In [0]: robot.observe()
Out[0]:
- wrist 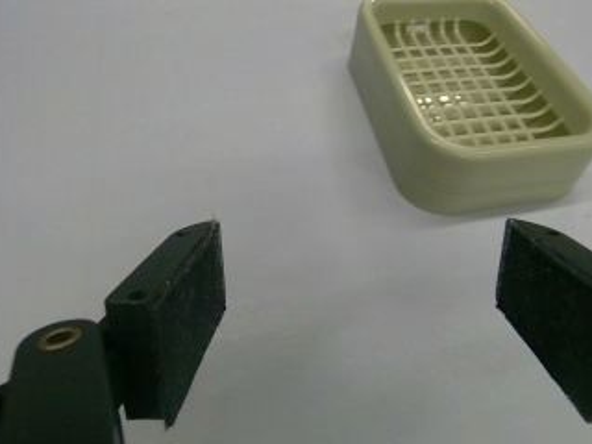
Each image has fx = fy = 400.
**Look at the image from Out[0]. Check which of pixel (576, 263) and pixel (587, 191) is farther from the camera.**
Pixel (587, 191)

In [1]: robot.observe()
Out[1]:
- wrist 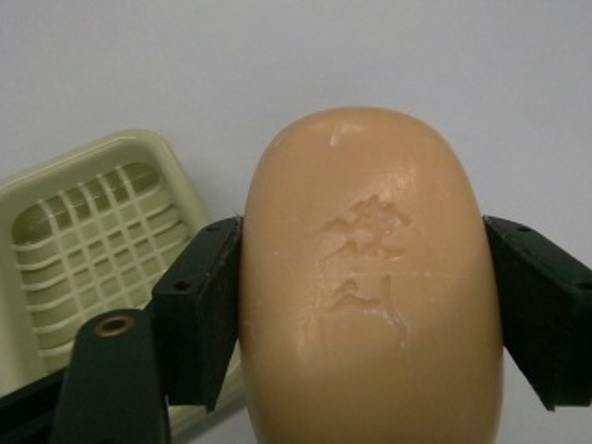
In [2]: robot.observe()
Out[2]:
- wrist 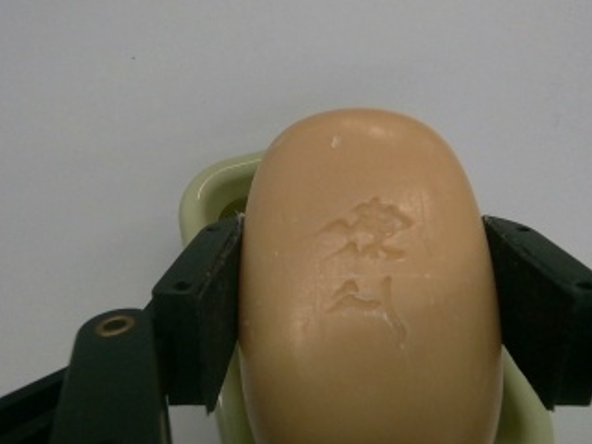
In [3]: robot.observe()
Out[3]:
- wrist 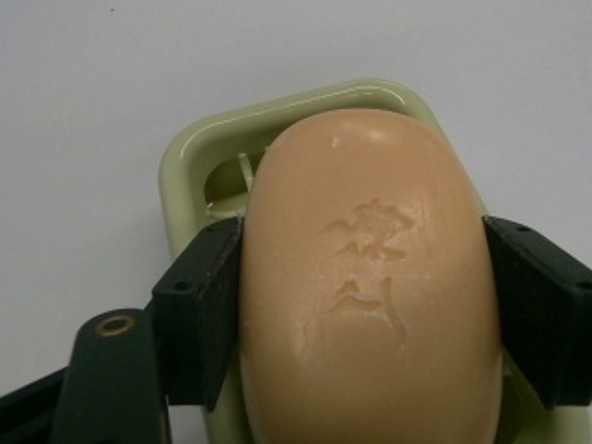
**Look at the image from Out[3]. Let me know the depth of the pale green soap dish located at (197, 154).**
4.7 inches

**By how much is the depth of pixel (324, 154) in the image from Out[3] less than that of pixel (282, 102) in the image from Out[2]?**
4.1 inches

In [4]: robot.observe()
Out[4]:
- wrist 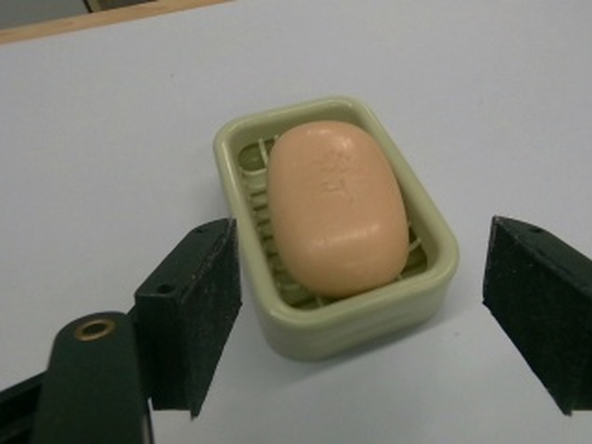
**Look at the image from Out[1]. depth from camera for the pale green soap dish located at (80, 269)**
6.7 inches

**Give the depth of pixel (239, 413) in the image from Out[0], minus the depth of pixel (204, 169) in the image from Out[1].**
-3.4 inches

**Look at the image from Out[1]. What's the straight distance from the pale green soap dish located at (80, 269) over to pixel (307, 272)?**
5.1 inches

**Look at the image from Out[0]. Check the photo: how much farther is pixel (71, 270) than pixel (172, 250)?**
2.6 inches

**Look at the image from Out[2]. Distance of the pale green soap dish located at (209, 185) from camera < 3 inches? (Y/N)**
N

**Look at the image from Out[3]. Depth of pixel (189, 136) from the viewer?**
4.7 inches

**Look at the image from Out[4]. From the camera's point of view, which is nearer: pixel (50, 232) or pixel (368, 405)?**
Pixel (368, 405)

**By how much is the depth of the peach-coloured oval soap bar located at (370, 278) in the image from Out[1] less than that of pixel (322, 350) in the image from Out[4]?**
3.4 inches

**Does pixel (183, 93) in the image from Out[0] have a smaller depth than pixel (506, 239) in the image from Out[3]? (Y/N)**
N

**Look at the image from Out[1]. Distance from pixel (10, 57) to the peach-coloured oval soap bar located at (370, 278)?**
11.0 inches

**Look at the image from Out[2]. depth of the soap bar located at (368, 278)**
2.9 inches

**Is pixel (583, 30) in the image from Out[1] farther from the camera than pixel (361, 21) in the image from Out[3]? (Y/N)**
Y

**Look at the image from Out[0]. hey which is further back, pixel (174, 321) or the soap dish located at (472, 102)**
The soap dish located at (472, 102)

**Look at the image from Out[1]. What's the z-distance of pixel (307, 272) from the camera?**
3.0 inches

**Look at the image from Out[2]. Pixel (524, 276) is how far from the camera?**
2.9 inches

